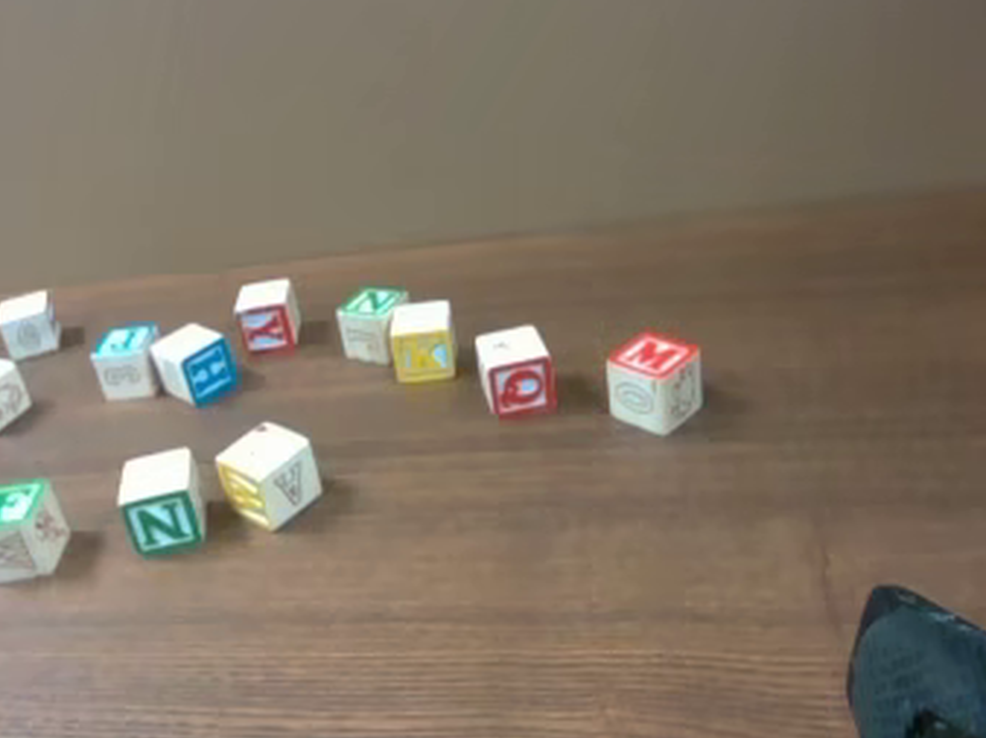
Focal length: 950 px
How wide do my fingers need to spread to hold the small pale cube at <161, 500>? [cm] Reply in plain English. Around 3.4 centimeters across.
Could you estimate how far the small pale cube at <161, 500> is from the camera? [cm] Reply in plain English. The small pale cube at <161, 500> sits about 38.7 centimeters away.
